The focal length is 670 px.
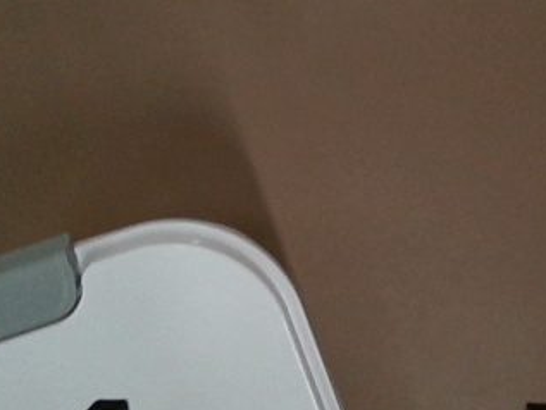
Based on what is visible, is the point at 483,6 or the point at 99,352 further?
the point at 483,6

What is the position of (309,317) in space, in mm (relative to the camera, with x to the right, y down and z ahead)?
(26, 78, 469)

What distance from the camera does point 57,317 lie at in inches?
12.19

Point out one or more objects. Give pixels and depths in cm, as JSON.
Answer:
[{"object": "grey clip", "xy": [2, 291], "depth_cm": 30.7}]

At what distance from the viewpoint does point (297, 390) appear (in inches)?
12.33

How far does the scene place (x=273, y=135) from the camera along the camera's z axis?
0.451 meters

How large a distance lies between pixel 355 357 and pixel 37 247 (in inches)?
9.56

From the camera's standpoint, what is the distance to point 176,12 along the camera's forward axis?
44.2 centimetres

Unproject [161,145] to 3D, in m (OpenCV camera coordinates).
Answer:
(-0.073, -0.040, 0.456)

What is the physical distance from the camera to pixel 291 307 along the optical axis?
12.37 inches

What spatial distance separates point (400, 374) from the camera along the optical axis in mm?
472

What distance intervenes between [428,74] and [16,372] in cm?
29.7

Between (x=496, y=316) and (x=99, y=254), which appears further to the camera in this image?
(x=496, y=316)

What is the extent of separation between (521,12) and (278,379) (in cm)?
29.0

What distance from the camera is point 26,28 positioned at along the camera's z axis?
449 mm

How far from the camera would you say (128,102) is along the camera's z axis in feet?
1.484

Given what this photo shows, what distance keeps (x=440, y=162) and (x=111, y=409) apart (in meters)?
0.338
